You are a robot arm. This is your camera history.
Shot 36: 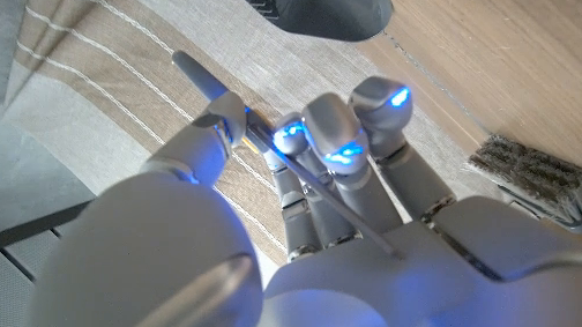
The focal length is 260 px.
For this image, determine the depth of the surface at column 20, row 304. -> About 1168 mm.
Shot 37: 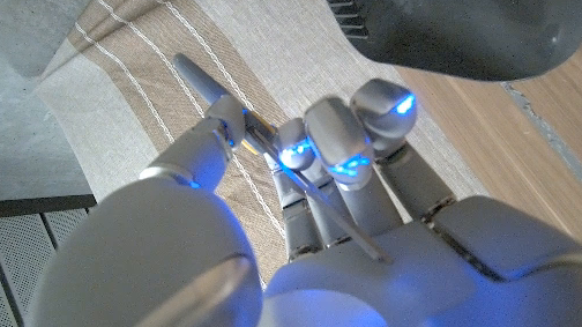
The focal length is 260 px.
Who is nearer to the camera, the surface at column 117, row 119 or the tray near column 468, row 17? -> The tray near column 468, row 17.
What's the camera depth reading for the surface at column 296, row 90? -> About 589 mm.
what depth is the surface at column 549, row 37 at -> About 156 mm.
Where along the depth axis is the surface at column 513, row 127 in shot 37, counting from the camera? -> About 264 mm.
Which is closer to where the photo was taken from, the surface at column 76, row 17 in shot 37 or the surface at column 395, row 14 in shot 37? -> The surface at column 395, row 14 in shot 37.
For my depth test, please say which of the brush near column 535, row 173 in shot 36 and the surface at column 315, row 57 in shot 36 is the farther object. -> The surface at column 315, row 57 in shot 36.
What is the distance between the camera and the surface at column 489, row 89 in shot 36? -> About 223 mm.
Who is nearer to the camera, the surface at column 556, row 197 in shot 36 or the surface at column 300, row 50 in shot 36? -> The surface at column 556, row 197 in shot 36.
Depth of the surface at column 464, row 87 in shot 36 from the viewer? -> About 264 mm.
